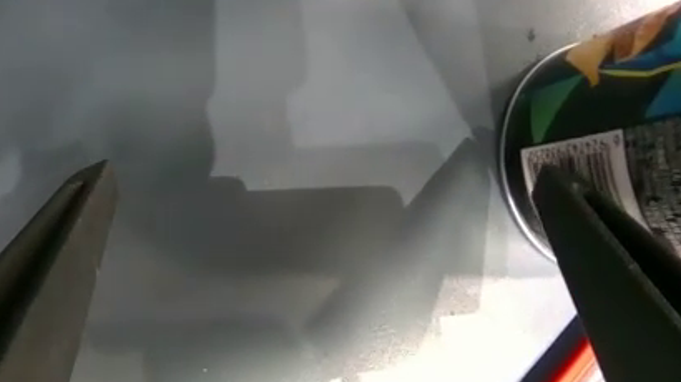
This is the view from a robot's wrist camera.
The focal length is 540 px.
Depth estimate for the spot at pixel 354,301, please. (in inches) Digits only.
5.6
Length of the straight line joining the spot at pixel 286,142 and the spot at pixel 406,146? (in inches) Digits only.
1.3
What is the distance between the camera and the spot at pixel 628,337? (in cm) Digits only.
9.7
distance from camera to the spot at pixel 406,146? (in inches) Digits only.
5.9
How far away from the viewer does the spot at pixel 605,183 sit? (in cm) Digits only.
12.0
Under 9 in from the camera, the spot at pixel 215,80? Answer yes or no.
yes
